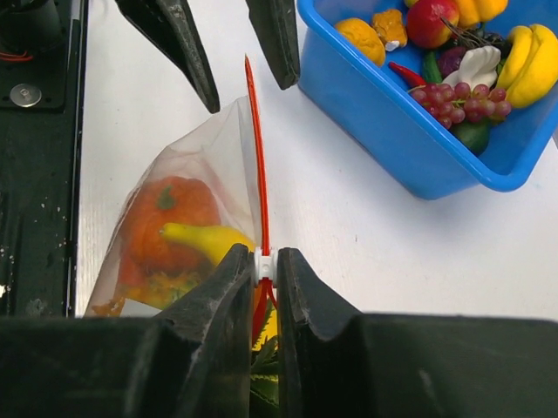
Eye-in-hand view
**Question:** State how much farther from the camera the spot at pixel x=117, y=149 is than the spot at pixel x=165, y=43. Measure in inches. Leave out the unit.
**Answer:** 9.3

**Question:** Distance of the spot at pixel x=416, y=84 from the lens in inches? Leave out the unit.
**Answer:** 21.5

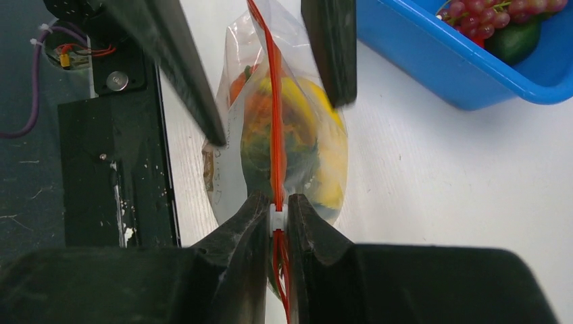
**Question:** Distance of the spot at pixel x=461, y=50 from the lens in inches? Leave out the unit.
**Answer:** 11.3

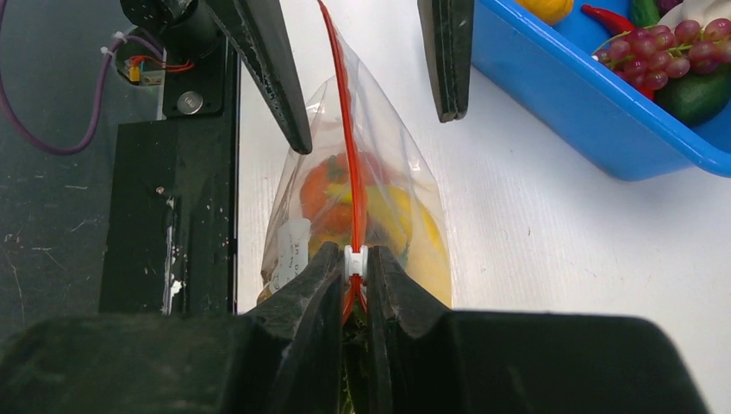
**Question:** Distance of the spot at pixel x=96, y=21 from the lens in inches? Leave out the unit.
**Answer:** 18.6

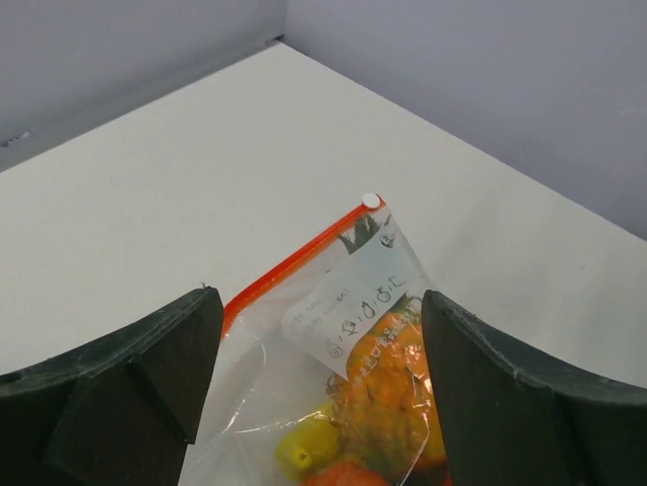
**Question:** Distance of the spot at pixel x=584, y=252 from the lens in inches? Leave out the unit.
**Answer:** 21.6

